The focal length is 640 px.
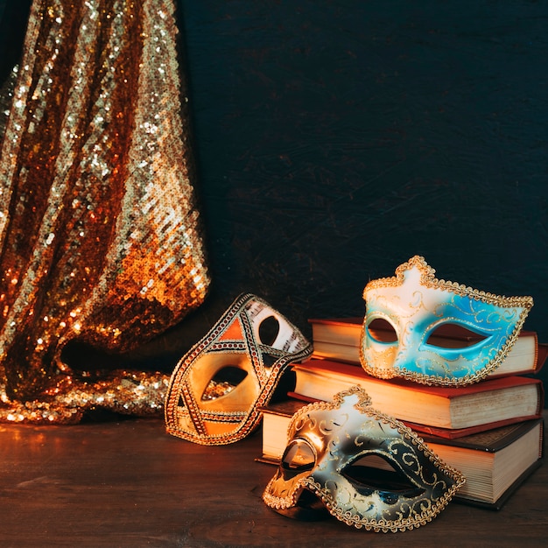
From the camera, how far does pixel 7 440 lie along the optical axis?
1.01 meters

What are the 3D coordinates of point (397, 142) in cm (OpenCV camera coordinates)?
(24, -25, 124)

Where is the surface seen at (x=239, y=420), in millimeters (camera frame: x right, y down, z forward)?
(-52, 220, 965)

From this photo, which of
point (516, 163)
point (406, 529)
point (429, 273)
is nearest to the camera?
point (406, 529)

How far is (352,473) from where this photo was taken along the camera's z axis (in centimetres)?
77

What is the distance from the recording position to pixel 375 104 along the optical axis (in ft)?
4.11

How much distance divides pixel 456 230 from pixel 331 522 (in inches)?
28.3

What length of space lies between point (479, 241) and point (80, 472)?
81cm

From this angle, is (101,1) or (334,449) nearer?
(334,449)

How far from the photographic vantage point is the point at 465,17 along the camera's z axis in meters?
1.23

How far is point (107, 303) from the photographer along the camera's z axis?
124cm

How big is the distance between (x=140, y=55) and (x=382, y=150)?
19.8 inches

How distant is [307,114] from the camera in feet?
4.18

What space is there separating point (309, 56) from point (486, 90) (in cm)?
35

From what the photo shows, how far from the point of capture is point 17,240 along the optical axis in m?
1.27

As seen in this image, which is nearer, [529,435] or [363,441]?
[363,441]

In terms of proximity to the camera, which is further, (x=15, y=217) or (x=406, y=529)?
(x=15, y=217)

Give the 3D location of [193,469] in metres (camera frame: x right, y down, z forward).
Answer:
(-0.10, 0.25, 0.84)

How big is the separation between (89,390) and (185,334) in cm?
23

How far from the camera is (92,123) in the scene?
1258 mm

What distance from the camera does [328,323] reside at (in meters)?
0.99

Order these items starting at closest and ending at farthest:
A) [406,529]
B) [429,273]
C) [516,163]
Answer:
1. [406,529]
2. [429,273]
3. [516,163]

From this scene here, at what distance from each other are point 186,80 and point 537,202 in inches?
28.5
